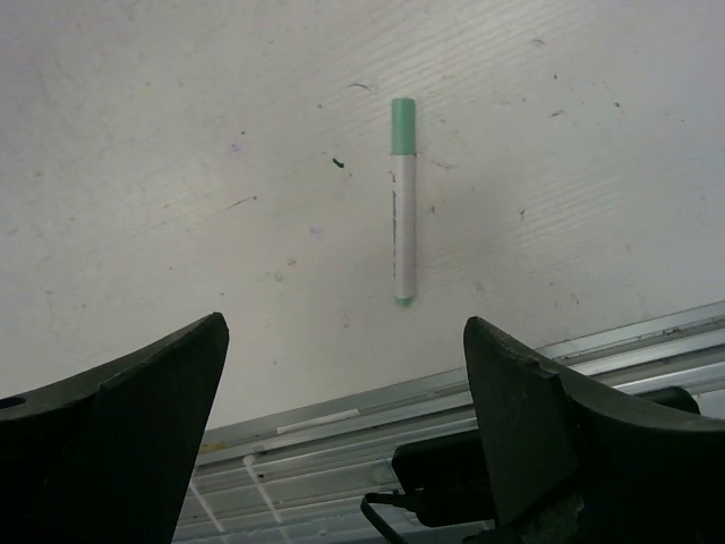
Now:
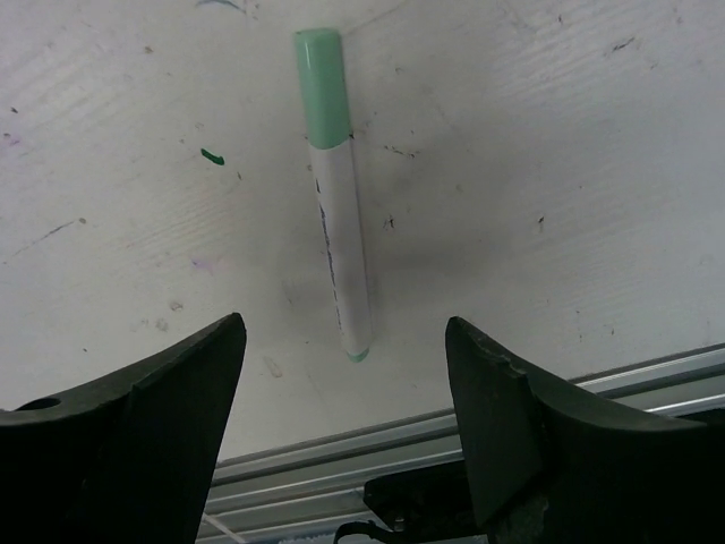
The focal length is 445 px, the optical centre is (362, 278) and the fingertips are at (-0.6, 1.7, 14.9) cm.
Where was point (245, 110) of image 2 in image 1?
[360, 138]
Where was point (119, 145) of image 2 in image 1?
[289, 154]
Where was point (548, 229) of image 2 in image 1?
[527, 219]
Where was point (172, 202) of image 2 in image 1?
[309, 189]
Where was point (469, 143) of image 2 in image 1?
[479, 162]
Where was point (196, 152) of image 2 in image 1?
[330, 159]
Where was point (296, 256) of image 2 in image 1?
[373, 230]
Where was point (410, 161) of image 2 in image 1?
[446, 171]
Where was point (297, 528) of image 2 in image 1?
[329, 505]
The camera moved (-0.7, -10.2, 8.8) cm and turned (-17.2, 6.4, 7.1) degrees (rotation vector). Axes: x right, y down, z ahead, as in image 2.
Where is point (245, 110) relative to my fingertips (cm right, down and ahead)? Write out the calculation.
Match in image 1: (360, 138)
Lens distortion: small
Corrected for the turn = (360, 138) rotated by (17.2, -6.4, -7.1) degrees = (276, -27)
Shift in y = -27 − 110 = -137 px
Pixels from centre = -27 − 278 = -305 px
Depth = (focal length × move down − pixels from centre × move ahead) ÷ shift = (445 × (-10.2) − (-305) × 8.8) ÷ (-137) = (-4539 − (-2684)) ÷ (-137) = -1855 ÷ (-137) = 13.5 cm
Right of the camera = (x − centre x) × depth ÷ focal length = (245 − 362) × 13.5 ÷ 445 = -3.5 cm
Down from the camera = (y − centre y) × depth ÷ focal length = (110 − 278) × 13.5 ÷ 445 = -5.1 cm
Offset = (right, down, depth) − fingertips = (-3.5, -5.1, 13.5) − (-0.6, 1.7, 14.9) = (-2.9, -6.8, -1.4) cm
Between the fingers? no
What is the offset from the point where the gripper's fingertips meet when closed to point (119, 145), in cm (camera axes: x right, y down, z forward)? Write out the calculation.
Match in image 1: (289, 154)
Lens distortion: small
Corrected for the turn = (289, 154) rotated by (17.2, -6.4, -7.1) degrees = (195, 1)
Shift in y = 1 − 145 = -144 px
Pixels from centre = 1 − 278 = -277 px
Depth = (focal length × move down − pixels from centre × move ahead) ÷ shift = (445 × (-10.2) − (-277) × 8.8) ÷ (-144) = (-4539 − (-2437.6)) ÷ (-144) = -2101.4 ÷ (-144) = 14.6 cm
Right of the camera = (x − centre x) × depth ÷ focal length = (119 − 362) × 14.6 ÷ 445 = -8.0 cm
Down from the camera = (y − centre y) × depth ÷ focal length = (145 − 278) × 14.6 ÷ 445 = -4.4 cm
Offset = (right, down, depth) − fingertips = (-8.0, -4.4, 14.6) − (-0.6, 1.7, 14.9) = (-7.4, -6.1, -0.3) cm
Between the fingers? no
